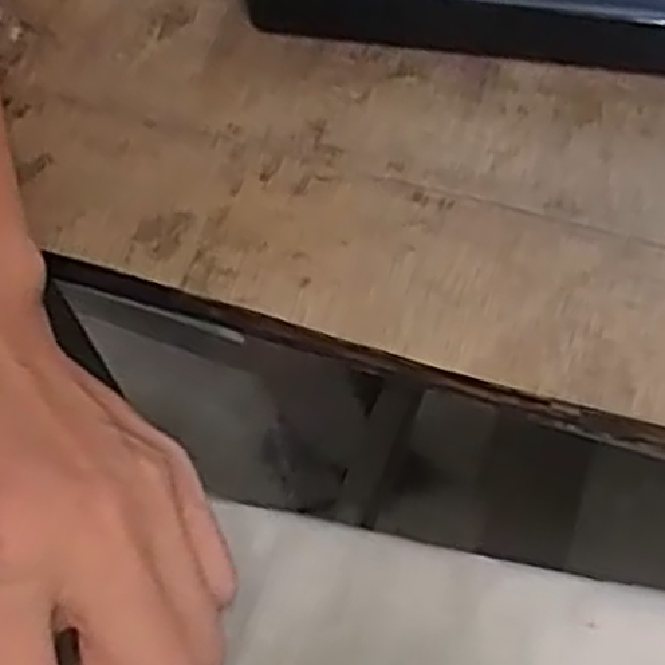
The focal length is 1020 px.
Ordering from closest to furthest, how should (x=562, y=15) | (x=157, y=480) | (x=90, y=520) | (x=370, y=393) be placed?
(x=90, y=520), (x=157, y=480), (x=562, y=15), (x=370, y=393)

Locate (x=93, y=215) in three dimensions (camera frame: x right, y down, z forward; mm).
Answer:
(-69, -35, 304)

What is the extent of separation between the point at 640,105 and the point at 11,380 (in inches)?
7.61

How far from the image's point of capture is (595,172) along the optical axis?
291mm

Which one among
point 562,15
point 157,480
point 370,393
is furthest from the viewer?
point 370,393

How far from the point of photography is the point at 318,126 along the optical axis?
12.21 inches

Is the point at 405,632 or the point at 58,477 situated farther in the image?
the point at 405,632

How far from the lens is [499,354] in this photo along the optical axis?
26.4 cm

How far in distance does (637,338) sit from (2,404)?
0.156 m

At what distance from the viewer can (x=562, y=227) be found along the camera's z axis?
0.931 feet

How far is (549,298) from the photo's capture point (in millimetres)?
274

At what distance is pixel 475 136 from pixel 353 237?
0.051m

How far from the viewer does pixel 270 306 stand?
0.281 meters

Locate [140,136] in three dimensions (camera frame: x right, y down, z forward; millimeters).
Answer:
(-59, -61, 317)

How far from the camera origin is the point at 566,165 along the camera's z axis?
0.962 feet

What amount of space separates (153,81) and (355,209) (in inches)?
3.35

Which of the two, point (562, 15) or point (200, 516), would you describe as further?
point (562, 15)

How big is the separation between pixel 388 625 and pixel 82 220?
142 millimetres

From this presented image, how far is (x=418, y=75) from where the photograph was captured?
12.50 inches

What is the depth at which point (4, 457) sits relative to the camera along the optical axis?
0.222 metres

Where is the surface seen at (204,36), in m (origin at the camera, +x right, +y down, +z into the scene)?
(-0.042, -0.098, 0.337)

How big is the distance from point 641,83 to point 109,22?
178mm

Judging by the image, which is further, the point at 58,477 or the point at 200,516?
the point at 200,516
